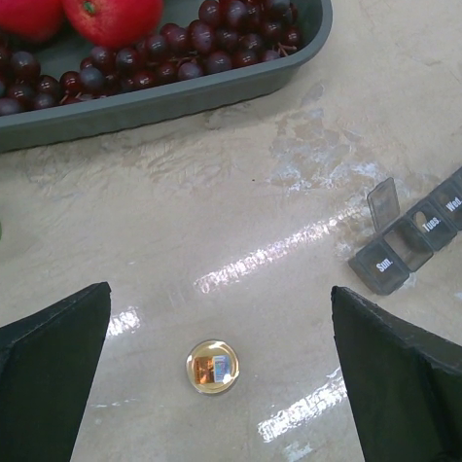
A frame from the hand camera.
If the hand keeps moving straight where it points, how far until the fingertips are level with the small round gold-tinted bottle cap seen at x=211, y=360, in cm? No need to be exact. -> 3 centimetres
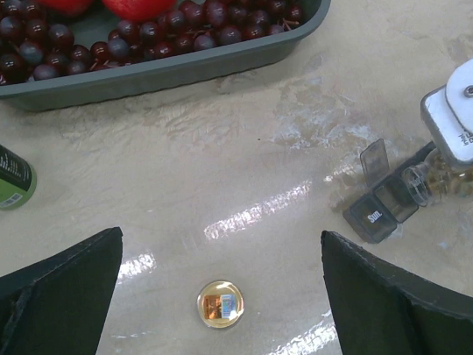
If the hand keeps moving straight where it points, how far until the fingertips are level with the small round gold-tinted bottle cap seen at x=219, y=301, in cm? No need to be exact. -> 3 centimetres
